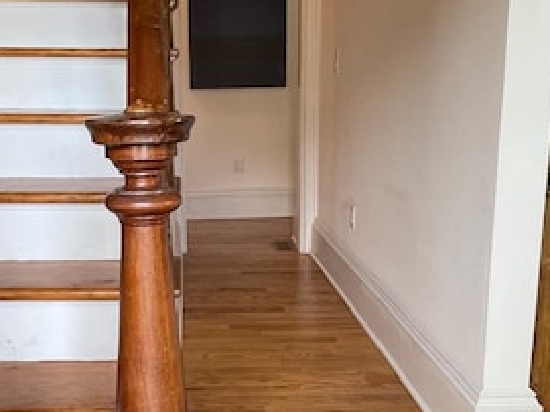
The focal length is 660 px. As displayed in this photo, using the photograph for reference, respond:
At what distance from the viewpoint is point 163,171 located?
1073 millimetres

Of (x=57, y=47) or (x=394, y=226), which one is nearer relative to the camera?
(x=57, y=47)

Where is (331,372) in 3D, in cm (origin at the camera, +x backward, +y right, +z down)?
(-253, 20, 63)

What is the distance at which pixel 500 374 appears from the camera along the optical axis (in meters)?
1.92

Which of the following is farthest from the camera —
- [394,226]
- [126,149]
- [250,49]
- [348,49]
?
[250,49]

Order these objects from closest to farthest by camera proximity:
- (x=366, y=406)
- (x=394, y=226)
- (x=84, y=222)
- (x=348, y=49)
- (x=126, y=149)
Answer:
(x=126, y=149) < (x=84, y=222) < (x=366, y=406) < (x=394, y=226) < (x=348, y=49)

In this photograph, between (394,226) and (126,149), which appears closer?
(126,149)

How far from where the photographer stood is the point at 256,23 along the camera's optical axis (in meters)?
5.03

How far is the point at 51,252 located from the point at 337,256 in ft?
6.43

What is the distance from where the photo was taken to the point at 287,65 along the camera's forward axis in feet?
16.8

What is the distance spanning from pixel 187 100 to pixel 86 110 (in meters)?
2.99

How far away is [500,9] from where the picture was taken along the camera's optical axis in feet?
5.89

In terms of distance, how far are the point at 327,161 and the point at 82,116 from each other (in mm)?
2107

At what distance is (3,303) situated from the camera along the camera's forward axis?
158cm

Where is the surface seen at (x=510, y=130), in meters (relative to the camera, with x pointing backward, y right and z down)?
(-1.79, 0.59, -0.19)

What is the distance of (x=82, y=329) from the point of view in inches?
64.8

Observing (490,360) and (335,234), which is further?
(335,234)

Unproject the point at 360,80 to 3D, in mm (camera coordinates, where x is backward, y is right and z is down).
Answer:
(-3181, 383, -584)

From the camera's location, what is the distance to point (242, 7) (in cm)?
500

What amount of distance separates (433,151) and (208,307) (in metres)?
1.42

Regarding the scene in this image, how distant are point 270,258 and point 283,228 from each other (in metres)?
0.82

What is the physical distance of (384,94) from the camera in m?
2.80

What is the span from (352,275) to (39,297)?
1914mm
